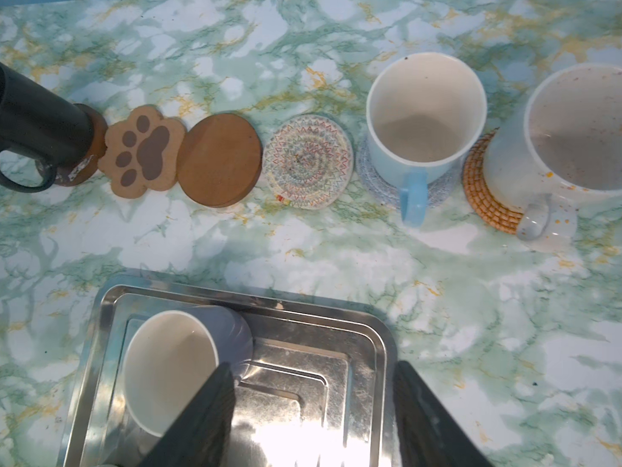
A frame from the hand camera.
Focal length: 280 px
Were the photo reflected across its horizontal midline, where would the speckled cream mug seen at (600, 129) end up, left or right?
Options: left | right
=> right
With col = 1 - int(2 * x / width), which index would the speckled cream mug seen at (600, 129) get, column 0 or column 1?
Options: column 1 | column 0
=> column 0
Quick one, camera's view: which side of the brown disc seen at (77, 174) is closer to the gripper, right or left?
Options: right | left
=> right
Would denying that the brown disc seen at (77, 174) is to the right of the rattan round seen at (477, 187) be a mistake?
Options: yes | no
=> no
